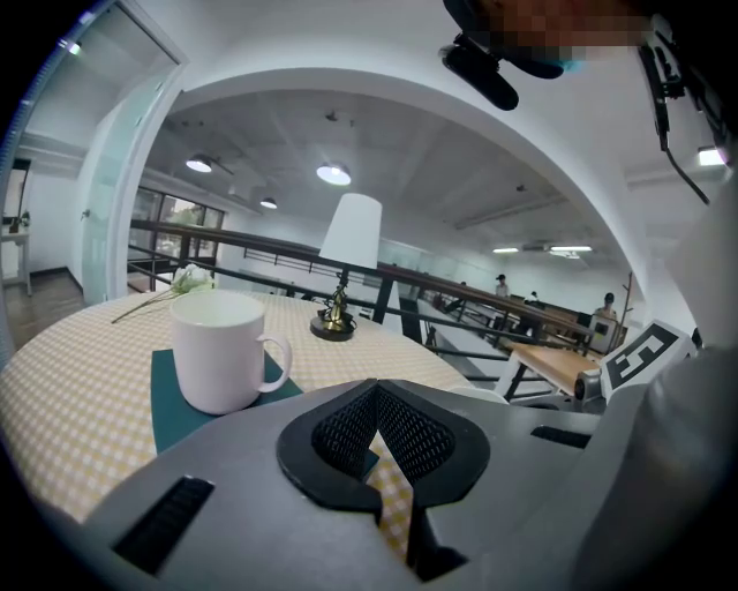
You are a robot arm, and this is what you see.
The distance between the camera and the surface at 253,379 comes out to 0.12 m.
The distance from the camera to the surface at 269,215 is 4.97 m.
Looking through the camera, the surface at 354,163 is about 3.42 m away.
The depth of the surface at 513,247 is 5.18 m.
The 3D distance between the surface at 513,247 and the surface at 287,193 comes to 7.88 m.
When the surface at 228,333 and the surface at 233,165 are compared by camera distance, the farther is the surface at 233,165.
